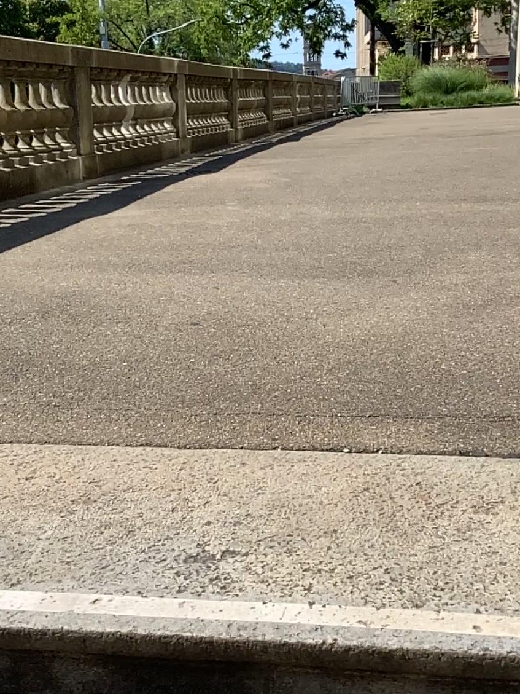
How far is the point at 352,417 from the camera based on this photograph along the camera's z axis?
2013mm

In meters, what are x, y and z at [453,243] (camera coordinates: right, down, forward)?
(0.82, -0.44, 4.13)

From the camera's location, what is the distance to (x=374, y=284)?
3.41 meters

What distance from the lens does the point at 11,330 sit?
289 centimetres

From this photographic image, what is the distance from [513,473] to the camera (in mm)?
1751

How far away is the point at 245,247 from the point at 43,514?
2.78 metres

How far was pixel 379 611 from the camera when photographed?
1.32 meters

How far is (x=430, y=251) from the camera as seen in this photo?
3973 millimetres

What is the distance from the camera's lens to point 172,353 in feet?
8.47

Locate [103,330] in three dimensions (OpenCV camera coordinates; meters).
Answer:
(-0.46, -0.05, 2.86)

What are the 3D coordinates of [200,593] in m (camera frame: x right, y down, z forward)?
(-0.08, 0.34, 1.38)

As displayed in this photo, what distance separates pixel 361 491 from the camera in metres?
1.69

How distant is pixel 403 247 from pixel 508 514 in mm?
2613

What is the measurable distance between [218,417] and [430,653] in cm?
86

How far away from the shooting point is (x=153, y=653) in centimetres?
135
